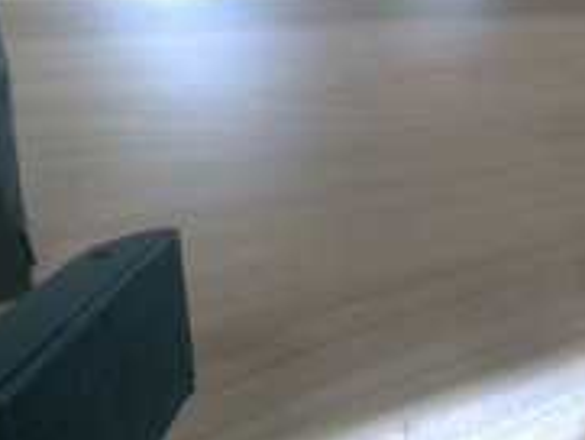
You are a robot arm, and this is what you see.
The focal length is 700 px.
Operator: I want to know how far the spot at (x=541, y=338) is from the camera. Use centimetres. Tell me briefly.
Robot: Seen from the camera, the spot at (x=541, y=338) lies at a depth of 18.9 cm.
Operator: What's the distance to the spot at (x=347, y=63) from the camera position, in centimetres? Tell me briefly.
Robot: In camera coordinates, the spot at (x=347, y=63) has a depth of 28.0 cm.
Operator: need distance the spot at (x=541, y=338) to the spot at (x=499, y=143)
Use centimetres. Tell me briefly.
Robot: The Euclidean distance from the spot at (x=541, y=338) to the spot at (x=499, y=143) measures 8.7 cm.
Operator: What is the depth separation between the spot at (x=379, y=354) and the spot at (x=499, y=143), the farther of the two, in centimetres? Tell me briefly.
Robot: The range offset of the spot at (x=499, y=143) beyond the spot at (x=379, y=354) is 6.5 cm.
